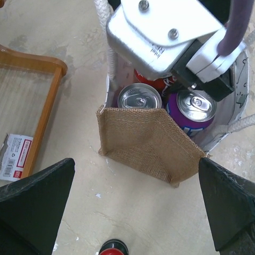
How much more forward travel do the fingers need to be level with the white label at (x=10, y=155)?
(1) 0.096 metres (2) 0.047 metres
(1)
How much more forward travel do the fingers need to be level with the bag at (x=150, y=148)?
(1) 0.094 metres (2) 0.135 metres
(1)
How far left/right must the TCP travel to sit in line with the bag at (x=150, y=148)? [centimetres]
Right by 1.3 centimetres
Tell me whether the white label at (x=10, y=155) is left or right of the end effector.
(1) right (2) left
(2)
